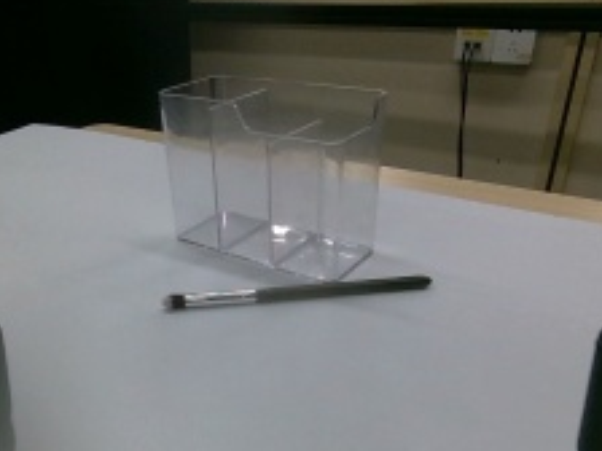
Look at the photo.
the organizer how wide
5.2 in

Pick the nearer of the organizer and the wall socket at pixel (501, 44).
the organizer

